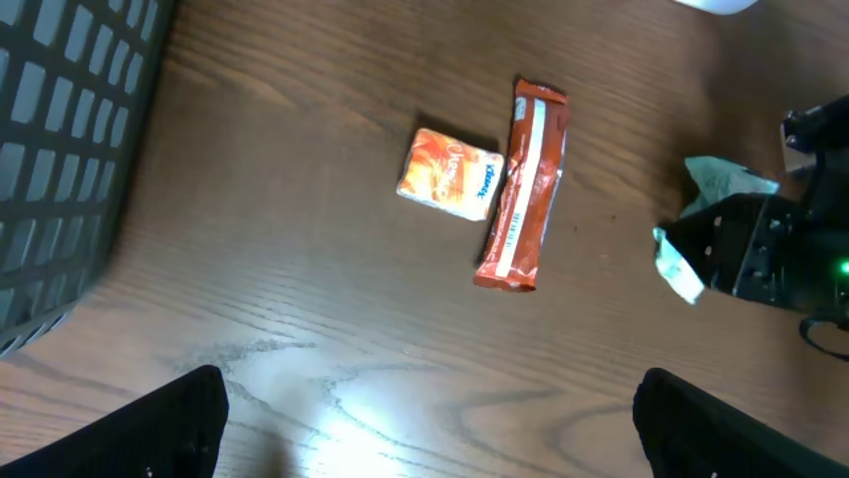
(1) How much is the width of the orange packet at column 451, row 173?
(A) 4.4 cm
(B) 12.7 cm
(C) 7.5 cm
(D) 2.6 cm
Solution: (C)
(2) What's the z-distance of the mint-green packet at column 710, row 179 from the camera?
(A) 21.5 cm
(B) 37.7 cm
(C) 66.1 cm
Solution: (B)
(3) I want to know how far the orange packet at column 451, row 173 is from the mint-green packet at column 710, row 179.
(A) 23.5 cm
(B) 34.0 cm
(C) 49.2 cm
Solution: (A)
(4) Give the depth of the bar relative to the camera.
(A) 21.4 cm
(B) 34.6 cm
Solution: (B)
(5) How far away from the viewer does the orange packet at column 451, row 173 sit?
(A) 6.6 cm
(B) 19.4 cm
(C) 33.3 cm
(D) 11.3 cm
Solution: (C)
